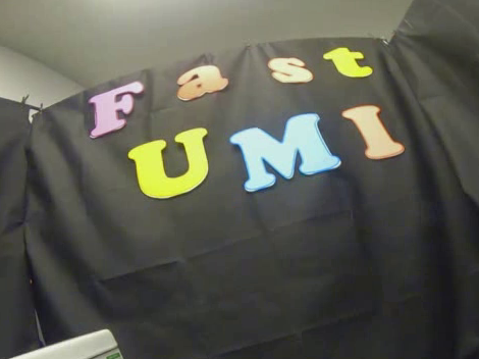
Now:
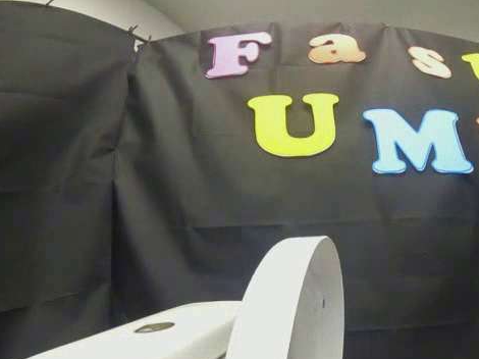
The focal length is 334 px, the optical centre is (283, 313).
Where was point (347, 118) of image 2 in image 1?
[216, 147]
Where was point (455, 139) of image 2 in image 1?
[319, 139]
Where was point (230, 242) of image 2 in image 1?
[134, 287]
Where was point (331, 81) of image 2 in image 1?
[199, 114]
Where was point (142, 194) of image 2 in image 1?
[52, 257]
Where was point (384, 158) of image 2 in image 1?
[254, 176]
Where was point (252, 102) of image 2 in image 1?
[131, 153]
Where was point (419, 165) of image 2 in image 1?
[287, 174]
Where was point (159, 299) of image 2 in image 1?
hidden
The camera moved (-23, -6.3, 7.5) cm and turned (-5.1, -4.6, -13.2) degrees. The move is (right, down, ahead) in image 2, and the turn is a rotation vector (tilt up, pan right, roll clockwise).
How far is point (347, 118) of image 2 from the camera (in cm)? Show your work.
Match in image 1: (216, 147)
Lens distortion: too large to triangulate
Estimated depth ≈ 104.1 cm
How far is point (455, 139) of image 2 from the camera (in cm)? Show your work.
Match in image 1: (319, 139)
Lens distortion: too large to triangulate
Estimated depth ≈ 98.5 cm
